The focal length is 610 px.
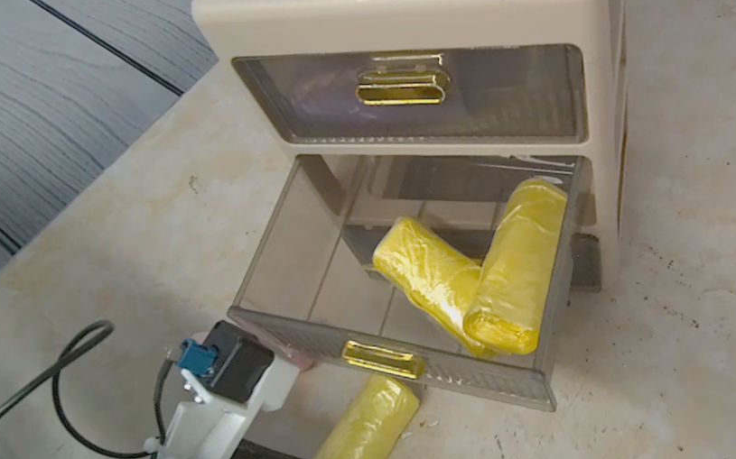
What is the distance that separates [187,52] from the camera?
2.583 feet

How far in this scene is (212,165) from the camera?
0.67 metres

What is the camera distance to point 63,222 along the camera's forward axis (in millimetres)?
700

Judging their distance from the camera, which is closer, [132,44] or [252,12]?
[252,12]

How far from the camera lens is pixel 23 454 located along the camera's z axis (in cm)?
55.7

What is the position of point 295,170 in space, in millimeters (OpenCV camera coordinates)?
(-41, -34, 404)

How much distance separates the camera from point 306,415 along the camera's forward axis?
0.47 meters

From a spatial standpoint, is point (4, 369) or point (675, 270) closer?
point (675, 270)

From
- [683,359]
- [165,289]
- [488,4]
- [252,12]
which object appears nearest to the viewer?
[488,4]

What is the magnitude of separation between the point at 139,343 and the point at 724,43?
1.873ft

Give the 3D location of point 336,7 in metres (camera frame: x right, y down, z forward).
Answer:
(-0.012, -0.099, 0.301)

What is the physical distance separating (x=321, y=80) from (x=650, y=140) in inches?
11.42

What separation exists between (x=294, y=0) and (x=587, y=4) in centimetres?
14.2

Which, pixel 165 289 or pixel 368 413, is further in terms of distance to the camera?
pixel 165 289

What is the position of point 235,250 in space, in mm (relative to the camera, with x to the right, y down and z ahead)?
(-112, 18, 591)

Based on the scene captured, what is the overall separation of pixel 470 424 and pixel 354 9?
26.6cm

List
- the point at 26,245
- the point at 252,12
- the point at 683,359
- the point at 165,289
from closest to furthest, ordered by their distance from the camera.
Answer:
1. the point at 252,12
2. the point at 683,359
3. the point at 165,289
4. the point at 26,245

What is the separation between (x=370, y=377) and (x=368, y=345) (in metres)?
0.10

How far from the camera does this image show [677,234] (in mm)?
424

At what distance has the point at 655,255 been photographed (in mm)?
422

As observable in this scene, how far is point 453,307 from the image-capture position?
0.34 m

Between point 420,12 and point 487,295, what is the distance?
0.14 m

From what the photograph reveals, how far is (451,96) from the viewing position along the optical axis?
0.33 metres
